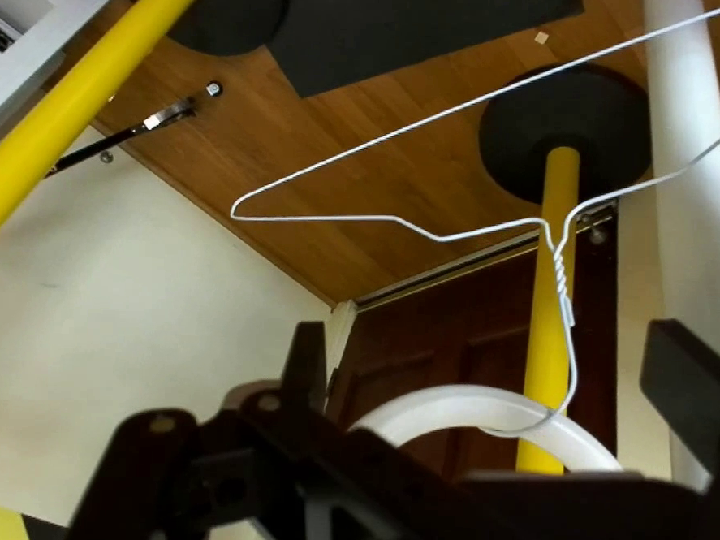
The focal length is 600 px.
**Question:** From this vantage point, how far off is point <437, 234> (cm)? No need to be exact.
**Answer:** Somewhere near 167 centimeters.

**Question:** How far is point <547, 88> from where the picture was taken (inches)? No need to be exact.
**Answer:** Maybe 47 inches.

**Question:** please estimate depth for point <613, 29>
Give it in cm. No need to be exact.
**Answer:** I'd estimate 108 centimeters.

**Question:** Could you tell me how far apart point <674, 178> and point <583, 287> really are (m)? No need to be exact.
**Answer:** That's roughly 1.12 meters.

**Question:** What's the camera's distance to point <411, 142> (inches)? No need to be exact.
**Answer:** Estimated at 56 inches.

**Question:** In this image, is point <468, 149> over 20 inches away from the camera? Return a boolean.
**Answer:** true

